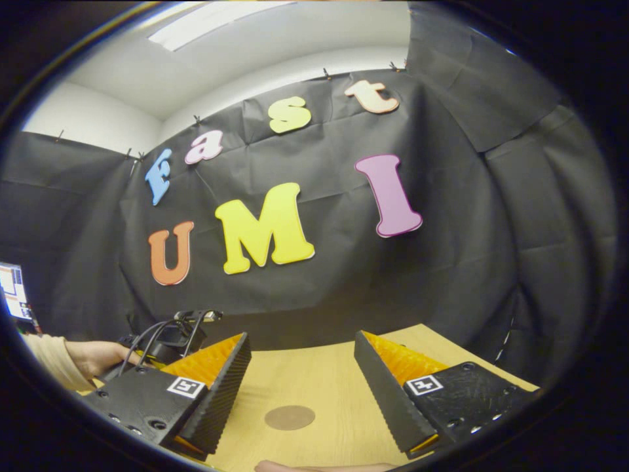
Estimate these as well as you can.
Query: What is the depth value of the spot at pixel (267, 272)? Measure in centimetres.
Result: 68.5 cm.
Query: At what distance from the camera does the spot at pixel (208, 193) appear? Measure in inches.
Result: 32.7 in.
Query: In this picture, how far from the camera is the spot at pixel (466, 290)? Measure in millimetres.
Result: 545 mm.
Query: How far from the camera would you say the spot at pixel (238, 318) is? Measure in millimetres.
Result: 653 mm.
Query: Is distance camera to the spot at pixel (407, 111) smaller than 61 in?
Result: Yes.
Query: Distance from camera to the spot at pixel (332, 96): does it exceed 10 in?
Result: Yes.
